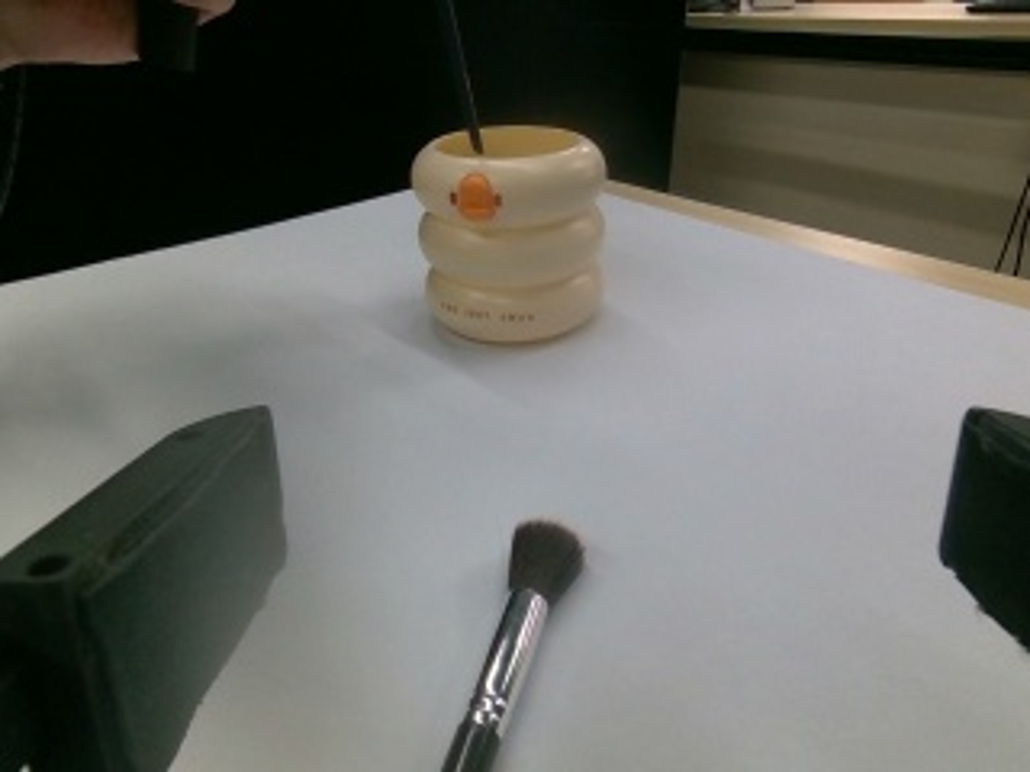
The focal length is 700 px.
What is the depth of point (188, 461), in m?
0.07
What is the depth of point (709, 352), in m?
0.37
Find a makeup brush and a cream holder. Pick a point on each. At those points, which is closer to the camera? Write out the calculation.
Makeup brush: pixel (548, 551), depth ≈ 22.8 cm
Cream holder: pixel (510, 229), depth ≈ 34.5 cm
Compare the depths: 22.8 < 34.5
Closer: makeup brush
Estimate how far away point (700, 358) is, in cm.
36.2
